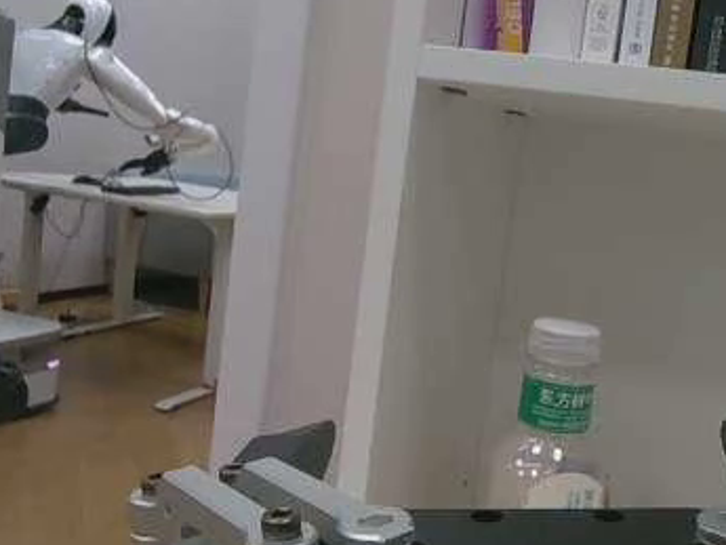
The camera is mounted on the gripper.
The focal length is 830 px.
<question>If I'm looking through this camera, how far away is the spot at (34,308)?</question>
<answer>366 cm</answer>
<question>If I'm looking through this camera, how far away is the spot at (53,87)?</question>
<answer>285 cm</answer>
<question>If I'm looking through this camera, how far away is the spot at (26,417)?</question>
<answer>287 cm</answer>
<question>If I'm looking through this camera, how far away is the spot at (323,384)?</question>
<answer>76 cm</answer>
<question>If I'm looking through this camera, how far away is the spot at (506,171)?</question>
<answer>63 cm</answer>
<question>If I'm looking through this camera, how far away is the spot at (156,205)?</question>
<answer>307 cm</answer>
